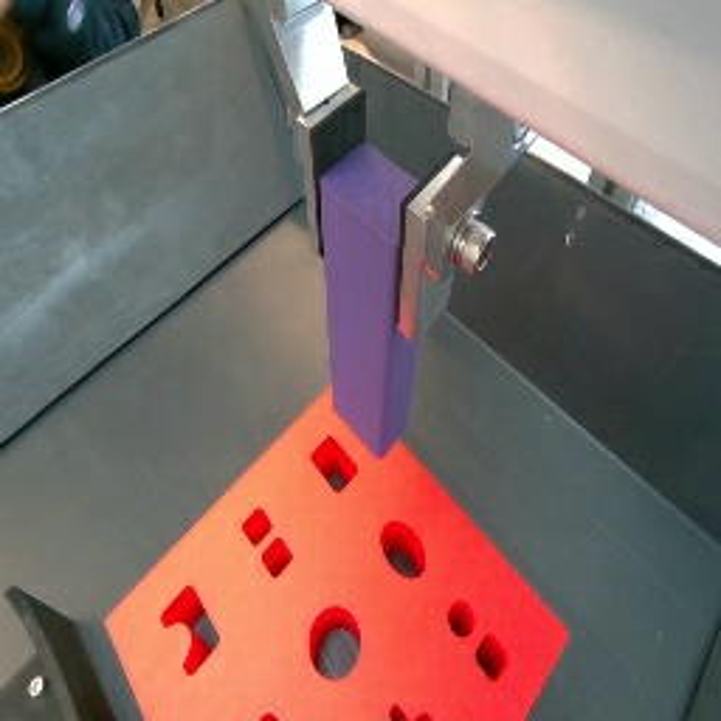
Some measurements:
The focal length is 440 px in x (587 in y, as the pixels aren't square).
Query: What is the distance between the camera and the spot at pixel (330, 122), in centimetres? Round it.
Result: Around 13 cm.
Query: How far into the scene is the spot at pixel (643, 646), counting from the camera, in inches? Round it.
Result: 13 in or so.
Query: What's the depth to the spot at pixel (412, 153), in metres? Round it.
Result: Roughly 0.47 m from the viewpoint.
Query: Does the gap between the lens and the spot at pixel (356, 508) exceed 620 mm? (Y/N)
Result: N
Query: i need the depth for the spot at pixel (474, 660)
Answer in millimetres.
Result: Looks like 287 mm.
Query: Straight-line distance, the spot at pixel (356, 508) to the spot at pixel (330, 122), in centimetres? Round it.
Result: Around 25 cm, point to point.
